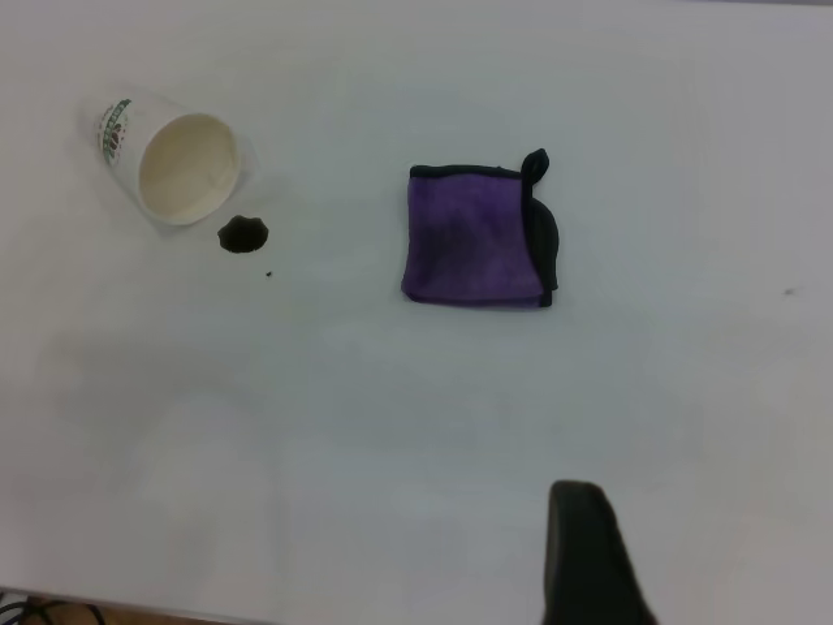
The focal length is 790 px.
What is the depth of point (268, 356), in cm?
55.3
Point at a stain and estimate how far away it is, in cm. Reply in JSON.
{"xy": [242, 235], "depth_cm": 61.0}
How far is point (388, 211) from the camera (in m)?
0.61
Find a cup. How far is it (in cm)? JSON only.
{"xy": [169, 162], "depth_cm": 62.0}
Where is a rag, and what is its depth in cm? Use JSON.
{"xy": [475, 237], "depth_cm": 58.5}
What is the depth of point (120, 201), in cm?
63.7
